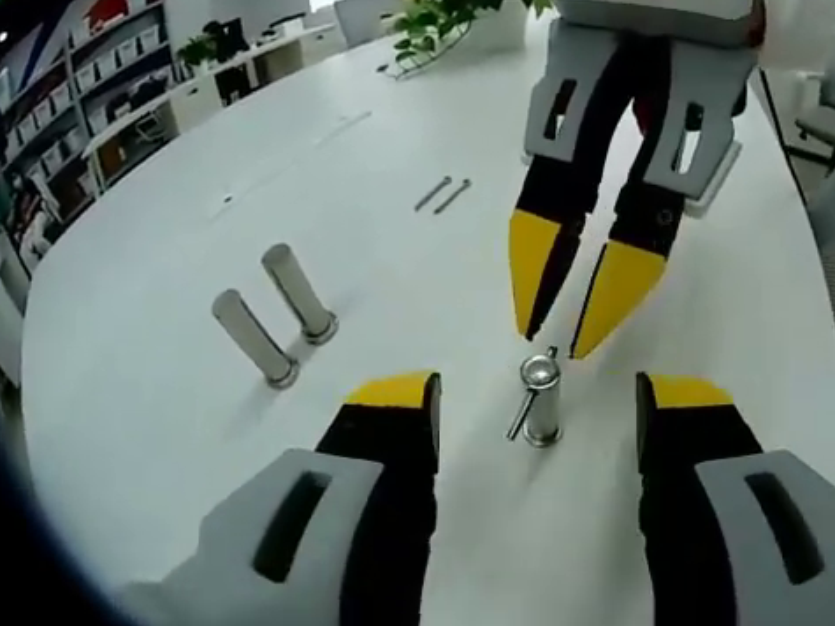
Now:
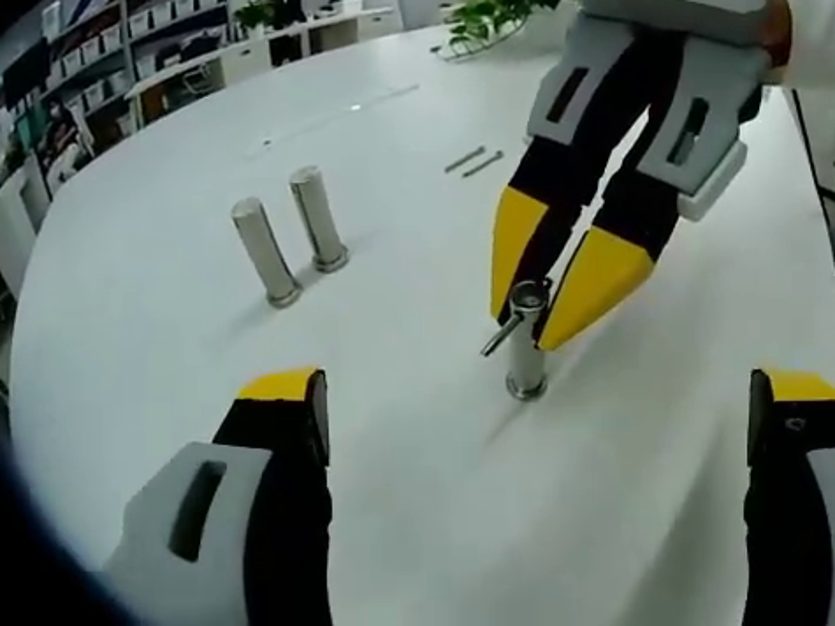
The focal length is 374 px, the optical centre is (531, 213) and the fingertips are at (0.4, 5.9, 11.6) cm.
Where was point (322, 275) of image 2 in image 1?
[315, 347]
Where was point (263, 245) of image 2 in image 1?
[247, 330]
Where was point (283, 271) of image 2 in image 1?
[275, 351]
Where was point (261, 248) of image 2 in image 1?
[246, 334]
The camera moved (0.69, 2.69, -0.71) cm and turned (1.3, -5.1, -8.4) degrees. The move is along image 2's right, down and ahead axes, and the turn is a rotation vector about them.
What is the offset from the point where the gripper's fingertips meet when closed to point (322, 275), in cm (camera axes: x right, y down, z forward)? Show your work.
Same point in image 1: (315, 347)
Lens distortion: too large to triangulate
Depth by eye ≈ 20.7 cm
Right of the camera ≈ -13.2 cm
Down from the camera ≈ 3.9 cm
Offset = (right, down, depth) − fingertips = (-13.2, 3.9, 20.7) − (0.4, 5.9, 11.6) = (-13.6, -2.0, 9.1) cm
Would closing now pinch that exact spot? no
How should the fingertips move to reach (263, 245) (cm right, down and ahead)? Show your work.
Same point in image 1: (247, 330)
Lens distortion: too large to triangulate
Depth by eye ≈ 16.4 cm
Right of the camera ≈ -14.6 cm
Down from the camera ≈ 1.7 cm
Offset = (right, down, depth) − fingertips = (-14.6, 1.7, 16.4) − (0.4, 5.9, 11.6) = (-15.0, -4.2, 4.8) cm
Would closing now pinch that exact spot? no
